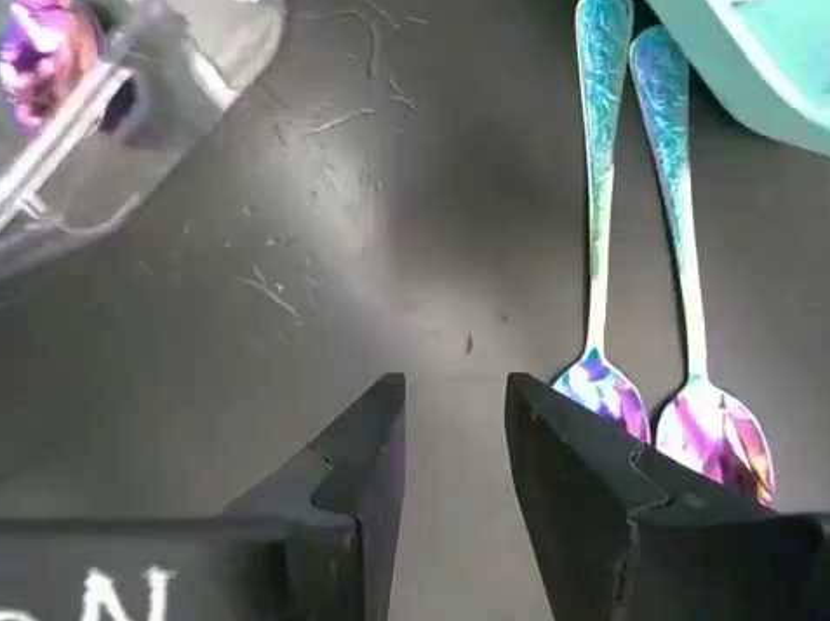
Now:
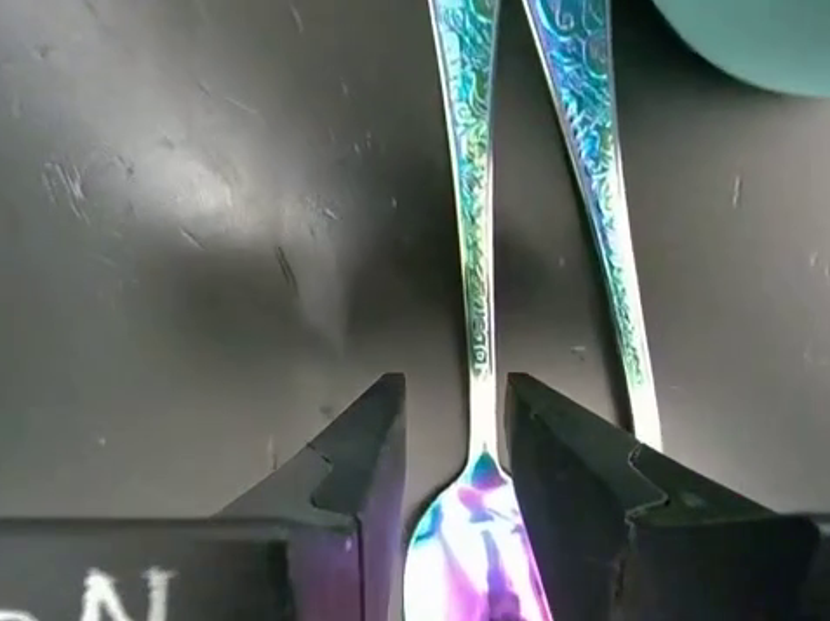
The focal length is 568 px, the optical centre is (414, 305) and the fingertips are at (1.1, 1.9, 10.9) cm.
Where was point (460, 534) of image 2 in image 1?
[581, 387]
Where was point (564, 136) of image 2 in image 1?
[656, 163]
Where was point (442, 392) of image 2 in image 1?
[570, 294]
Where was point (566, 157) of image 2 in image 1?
[656, 176]
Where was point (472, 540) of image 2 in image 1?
[588, 388]
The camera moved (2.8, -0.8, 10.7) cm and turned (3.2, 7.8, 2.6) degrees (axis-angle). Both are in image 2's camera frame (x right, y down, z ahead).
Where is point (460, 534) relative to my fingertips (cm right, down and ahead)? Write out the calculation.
Match in image 1: (581, 387)
Lens distortion: small
Without the rotation = (581, 387) rotated by (-3.2, -7.8, -2.6) degrees = (505, 411)
Disparity in y = 411 - 534 = -123 px
Pixels from centre = 411 - 305 = 106 px
Depth = (focal length · move down - pixels from centre · move ahead) / disparity = (568 · (-0.8) - 106 · 10.7) / (-123) = (-454.4 - 1134.2) / (-123) = -1588.6 / (-123) = 12.9 cm
Right of the camera = (x - centre x) · depth / focal length = (460 - 414) · 12.9 / 568 = 1.0 cm
Down from the camera = (y - centre y) · depth / focal length = (534 - 305) · 12.9 / 568 = 5.2 cm
Offset = (right, down, depth) - fingertips = (1.0, 5.2, 12.9) - (1.1, 1.9, 10.9) = (-0.1, 3.3, 2.0) cm
If I closed now, would that point be between the fingertips? no
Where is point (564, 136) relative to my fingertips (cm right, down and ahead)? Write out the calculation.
Match in image 1: (656, 163)
Lens distortion: small
Without the rotation = (656, 163) rotated by (-3.2, -7.8, -2.6) degrees = (561, 193)
Disparity in y = 193 - 136 = 57 px
Pixels from centre = 193 - 305 = -112 px
Depth = (focal length · move down - pixels from centre · move ahead) / disparity = (568 · (-0.8) - (-112) · 10.7) / 57 = (-454.4 - (-1198.4)) / 57 = 744 / 57 = 13.1 cm
Right of the camera = (x - centre x) · depth / focal length = (564 - 414) · 13.1 / 568 = 3.5 cm
Down from the camera = (y - centre y) · depth / focal length = (136 - 305) · 13.1 / 568 = -3.9 cm
Offset = (right, down, depth) - fingertips = (3.5, -3.9, 13.1) - (1.1, 1.9, 10.9) = (2.4, -5.8, 2.2) cm
If I closed now, would that point be between the fingertips? no
